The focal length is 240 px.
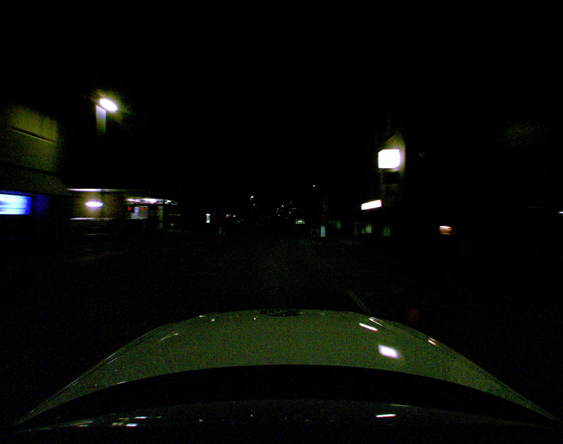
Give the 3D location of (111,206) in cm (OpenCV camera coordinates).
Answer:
(-1382, -127, 1973)

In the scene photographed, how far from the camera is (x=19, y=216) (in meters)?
9.91

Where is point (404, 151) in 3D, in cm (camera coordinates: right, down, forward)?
(561, -315, 1115)

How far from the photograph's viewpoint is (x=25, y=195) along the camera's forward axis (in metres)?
8.80

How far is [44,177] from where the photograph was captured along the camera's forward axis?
9.14 meters

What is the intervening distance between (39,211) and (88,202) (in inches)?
458

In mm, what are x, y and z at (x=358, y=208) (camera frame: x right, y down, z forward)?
(5921, -1043, 18685)

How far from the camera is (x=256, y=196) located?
4372 centimetres

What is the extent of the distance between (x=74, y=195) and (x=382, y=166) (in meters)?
14.7

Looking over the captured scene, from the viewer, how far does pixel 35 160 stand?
892 cm

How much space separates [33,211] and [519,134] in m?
15.7

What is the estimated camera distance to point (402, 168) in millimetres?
11183

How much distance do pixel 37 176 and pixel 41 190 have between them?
83cm

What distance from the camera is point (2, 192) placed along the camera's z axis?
26.4ft

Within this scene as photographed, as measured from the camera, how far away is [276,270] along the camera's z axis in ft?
23.4

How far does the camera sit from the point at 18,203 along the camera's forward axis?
864 centimetres

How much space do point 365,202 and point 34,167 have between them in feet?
55.7
